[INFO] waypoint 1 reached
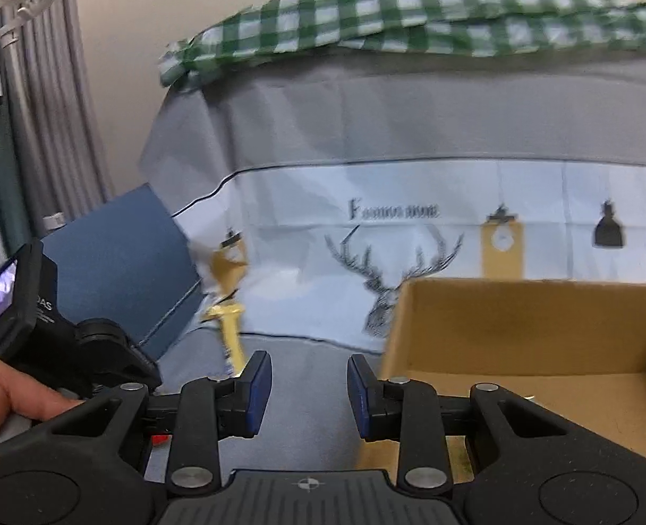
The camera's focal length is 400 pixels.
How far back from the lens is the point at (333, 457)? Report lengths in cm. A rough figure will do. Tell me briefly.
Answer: It's roughly 31 cm from the lens.
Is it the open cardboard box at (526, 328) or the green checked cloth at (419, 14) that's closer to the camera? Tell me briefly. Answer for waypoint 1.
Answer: I'd say the open cardboard box.
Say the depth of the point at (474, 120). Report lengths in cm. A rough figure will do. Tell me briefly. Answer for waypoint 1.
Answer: It's about 49 cm away.
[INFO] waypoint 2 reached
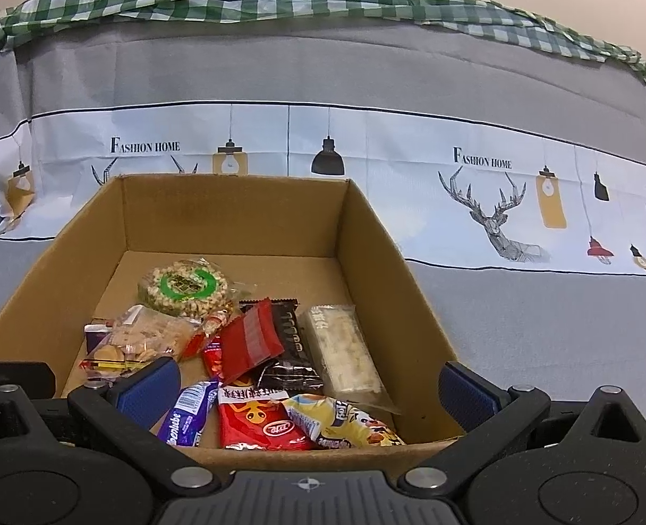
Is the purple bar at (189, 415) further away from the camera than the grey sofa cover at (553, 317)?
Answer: no
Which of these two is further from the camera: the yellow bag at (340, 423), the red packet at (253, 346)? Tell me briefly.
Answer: The red packet is more distant.
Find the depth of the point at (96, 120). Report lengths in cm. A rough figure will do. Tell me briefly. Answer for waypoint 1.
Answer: About 88 cm from the camera.
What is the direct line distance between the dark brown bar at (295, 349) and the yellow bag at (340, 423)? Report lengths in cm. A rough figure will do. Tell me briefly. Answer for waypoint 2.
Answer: Roughly 9 cm in a straight line.
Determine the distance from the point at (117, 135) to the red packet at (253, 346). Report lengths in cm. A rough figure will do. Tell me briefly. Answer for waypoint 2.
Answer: Best guess: 52 cm.
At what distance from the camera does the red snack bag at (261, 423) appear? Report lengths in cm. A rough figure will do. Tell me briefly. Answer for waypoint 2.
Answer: It's 26 cm away.
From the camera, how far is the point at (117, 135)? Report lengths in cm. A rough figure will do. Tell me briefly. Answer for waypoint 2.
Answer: Close to 60 cm.
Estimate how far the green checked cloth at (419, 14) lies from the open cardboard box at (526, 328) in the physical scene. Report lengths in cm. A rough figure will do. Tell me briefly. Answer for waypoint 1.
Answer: Best guess: 43 cm.
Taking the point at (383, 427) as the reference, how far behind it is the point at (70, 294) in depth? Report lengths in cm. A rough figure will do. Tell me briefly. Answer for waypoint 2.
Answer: I'd say 8 cm.
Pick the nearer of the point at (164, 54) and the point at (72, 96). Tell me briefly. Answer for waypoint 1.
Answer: The point at (164, 54) is nearer the lens.
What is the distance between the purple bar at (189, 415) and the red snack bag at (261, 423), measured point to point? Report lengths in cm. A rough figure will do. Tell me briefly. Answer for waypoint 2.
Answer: Roughly 5 cm.
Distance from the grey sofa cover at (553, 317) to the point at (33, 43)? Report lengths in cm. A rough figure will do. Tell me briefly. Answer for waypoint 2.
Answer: I'd say 97 cm.
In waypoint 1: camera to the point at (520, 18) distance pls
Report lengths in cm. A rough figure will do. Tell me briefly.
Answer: That's 44 cm.
